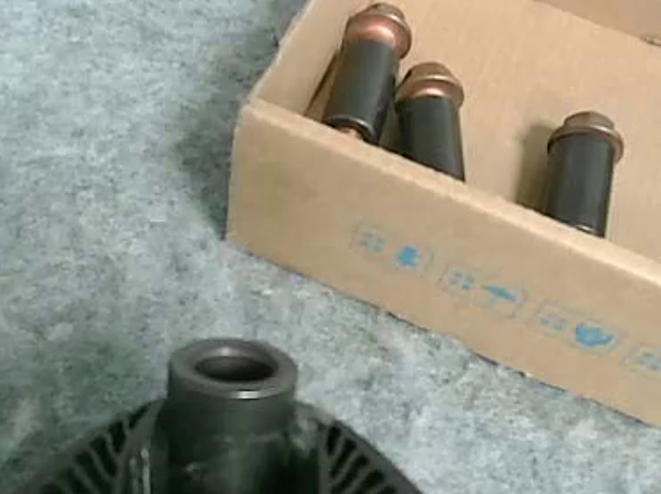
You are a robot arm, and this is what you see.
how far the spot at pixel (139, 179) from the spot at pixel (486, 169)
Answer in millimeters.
That's roughly 101 millimeters.
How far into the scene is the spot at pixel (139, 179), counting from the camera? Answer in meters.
Its depth is about 0.217 meters.
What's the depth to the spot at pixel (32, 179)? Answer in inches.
The camera is 8.3 inches from the spot at pixel (32, 179).
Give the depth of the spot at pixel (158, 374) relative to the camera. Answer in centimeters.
Around 18.6 centimeters.
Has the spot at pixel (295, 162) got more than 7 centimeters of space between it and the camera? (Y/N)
Y
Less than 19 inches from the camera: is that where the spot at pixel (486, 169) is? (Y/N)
Y
